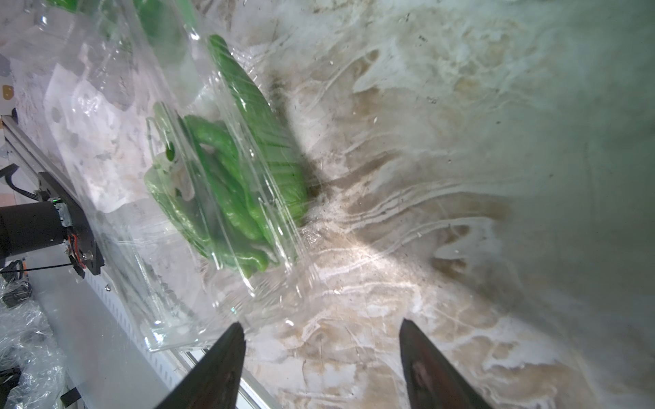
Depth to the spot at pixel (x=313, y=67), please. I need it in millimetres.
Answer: 134 millimetres.
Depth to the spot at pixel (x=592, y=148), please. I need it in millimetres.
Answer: 87 millimetres.
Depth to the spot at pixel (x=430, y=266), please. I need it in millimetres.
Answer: 122 millimetres.
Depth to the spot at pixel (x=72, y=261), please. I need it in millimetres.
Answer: 362 millimetres.
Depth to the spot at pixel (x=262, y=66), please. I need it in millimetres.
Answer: 150 millimetres.
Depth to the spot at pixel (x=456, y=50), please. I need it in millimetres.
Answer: 102 millimetres.
